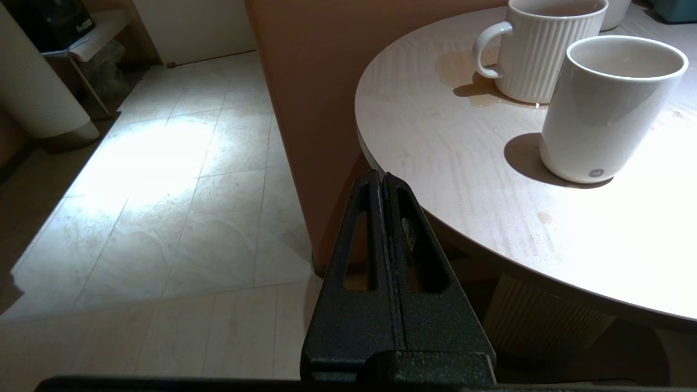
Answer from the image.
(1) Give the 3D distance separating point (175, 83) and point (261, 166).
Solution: Approximately 115 cm.
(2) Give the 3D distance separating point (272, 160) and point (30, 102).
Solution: Approximately 114 cm.
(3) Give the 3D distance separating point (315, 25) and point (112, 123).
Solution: Approximately 185 cm.
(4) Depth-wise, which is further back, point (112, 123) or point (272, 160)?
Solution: Point (112, 123).
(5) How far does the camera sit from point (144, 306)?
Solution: Approximately 117 cm.
